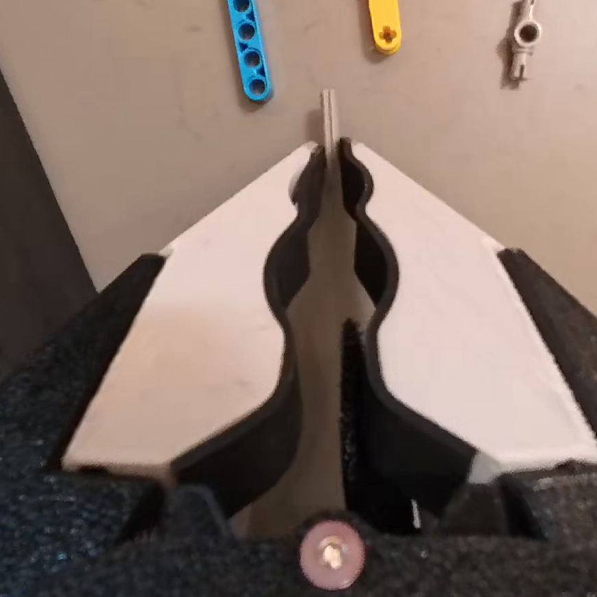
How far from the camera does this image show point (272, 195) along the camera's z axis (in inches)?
4.24

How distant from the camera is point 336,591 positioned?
58mm

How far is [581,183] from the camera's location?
14.9 centimetres

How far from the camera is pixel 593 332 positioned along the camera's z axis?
3.09 inches

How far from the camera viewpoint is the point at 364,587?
0.180ft

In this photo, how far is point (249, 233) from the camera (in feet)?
0.328
